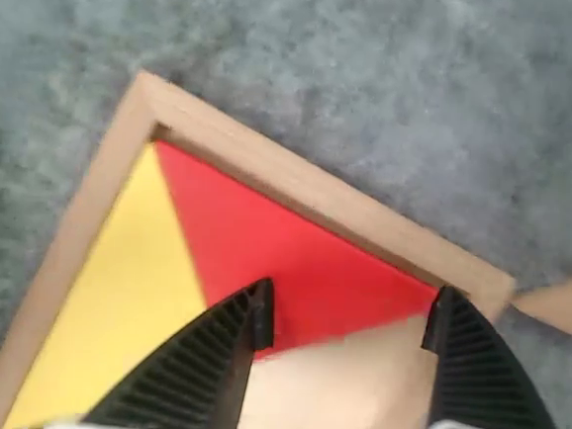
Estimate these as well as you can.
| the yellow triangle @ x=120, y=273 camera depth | 130 mm |
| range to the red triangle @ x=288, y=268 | 129 mm |
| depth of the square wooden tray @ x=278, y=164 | 122 mm |
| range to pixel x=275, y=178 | 123 mm |
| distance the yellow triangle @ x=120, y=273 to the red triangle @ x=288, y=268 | 48 mm |
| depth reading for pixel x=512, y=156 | 133 mm |
